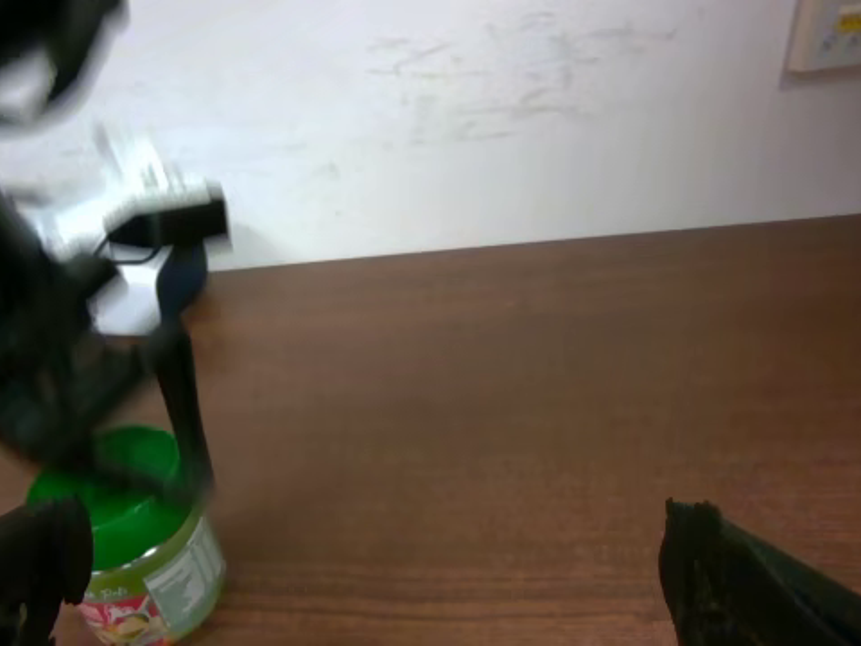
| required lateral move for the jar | Left. |
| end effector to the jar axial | 10.6 cm. |
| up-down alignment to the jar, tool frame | Down: 12.2 cm. |
